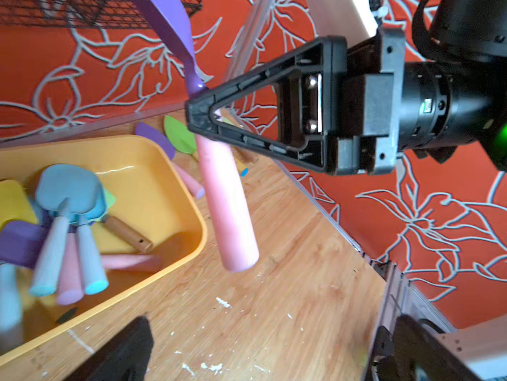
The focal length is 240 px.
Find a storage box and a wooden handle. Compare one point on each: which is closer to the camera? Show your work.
Storage box: pixel (132, 166), depth ≈ 46.5 cm
Wooden handle: pixel (141, 243), depth ≈ 39.2 cm
Compare the depths: 39.2 < 46.5
Closer to the camera: wooden handle
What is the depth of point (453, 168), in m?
0.566
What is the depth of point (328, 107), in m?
0.150
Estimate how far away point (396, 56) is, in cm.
13.2
